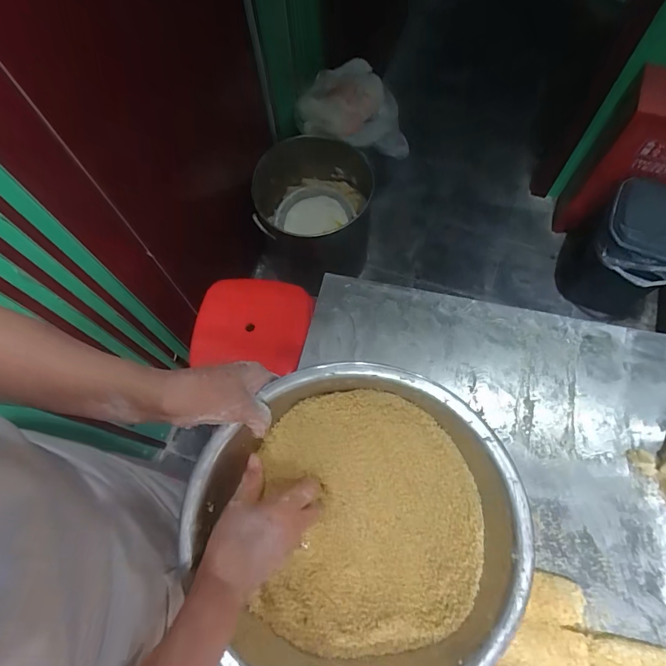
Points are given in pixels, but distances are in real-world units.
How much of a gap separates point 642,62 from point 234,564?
165.9 cm

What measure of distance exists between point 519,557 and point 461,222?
61.77 inches

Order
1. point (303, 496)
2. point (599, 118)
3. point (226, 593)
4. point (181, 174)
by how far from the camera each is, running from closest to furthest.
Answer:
point (226, 593), point (303, 496), point (181, 174), point (599, 118)

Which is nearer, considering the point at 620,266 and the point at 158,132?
the point at 158,132

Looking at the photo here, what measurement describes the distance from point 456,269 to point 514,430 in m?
1.32

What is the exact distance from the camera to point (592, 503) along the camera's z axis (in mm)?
565

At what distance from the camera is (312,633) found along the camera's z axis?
44.1 cm

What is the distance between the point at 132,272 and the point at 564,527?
978 mm

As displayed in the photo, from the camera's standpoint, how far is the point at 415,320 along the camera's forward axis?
68.1cm

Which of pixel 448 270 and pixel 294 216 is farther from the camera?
pixel 448 270

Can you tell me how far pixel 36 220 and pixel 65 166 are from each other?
0.11 meters

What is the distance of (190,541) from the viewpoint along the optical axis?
15.59 inches

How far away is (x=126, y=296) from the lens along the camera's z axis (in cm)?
98.2

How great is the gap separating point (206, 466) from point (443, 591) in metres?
0.28

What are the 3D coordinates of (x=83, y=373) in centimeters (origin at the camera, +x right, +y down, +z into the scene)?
(-22.4, 3.6, 37.2)

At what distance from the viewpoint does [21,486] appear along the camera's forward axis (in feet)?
0.76

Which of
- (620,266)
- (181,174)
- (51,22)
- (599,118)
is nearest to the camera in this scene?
(51,22)

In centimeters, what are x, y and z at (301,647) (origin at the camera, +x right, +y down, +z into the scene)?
(-3.3, 32.9, 43.5)

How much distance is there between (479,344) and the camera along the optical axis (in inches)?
26.18

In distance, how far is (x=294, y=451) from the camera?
18.65 inches

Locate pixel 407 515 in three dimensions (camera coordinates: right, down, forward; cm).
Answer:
(8.6, 21.2, 48.1)

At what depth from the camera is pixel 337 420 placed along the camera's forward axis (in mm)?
457

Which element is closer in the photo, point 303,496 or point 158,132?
point 303,496
